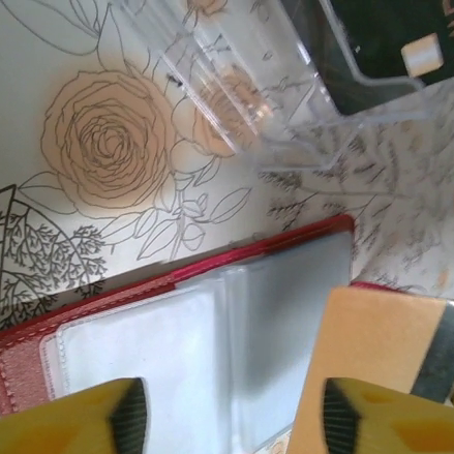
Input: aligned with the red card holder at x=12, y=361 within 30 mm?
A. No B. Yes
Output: A.
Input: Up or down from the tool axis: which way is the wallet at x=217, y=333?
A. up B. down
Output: B.
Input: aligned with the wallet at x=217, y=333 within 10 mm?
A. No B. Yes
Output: A.
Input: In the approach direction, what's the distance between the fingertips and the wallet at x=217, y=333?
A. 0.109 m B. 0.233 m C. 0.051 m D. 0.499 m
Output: C.
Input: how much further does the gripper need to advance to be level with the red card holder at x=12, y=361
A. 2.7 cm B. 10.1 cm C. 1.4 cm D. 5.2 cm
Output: C.
